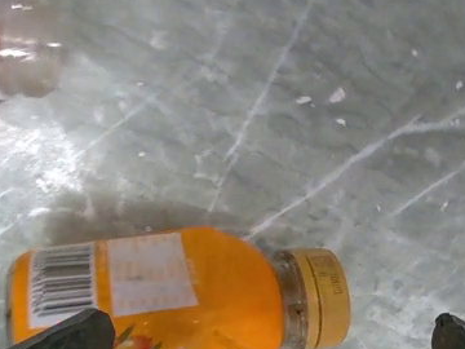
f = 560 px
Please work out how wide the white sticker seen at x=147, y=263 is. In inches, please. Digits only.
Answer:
1.0
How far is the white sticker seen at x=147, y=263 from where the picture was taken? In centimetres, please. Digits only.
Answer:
18.5
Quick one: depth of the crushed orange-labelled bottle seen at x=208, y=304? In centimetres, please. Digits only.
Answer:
18.5
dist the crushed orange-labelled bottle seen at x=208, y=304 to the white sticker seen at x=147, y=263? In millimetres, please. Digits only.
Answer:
24
